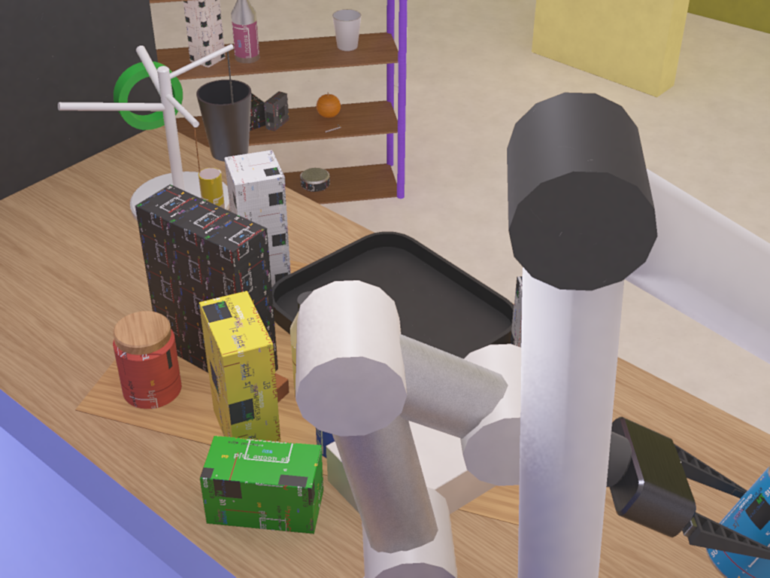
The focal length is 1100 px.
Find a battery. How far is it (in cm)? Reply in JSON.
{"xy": [211, 186], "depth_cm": 156.7}
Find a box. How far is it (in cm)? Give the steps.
Position in the image: (241, 368)
Endpoints: (232, 295), (251, 438)
Apparent size = √((251 - 232)² + (438 - 295)²) = 144 px
True size ≈ 16.5 cm
Distance = focal length · true size / apparent size = 1100 · 16.5 / 144 = 126.0 cm
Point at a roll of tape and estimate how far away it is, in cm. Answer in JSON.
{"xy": [126, 86], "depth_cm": 163.6}
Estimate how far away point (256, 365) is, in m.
1.205
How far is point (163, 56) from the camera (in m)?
2.921
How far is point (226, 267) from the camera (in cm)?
126.6
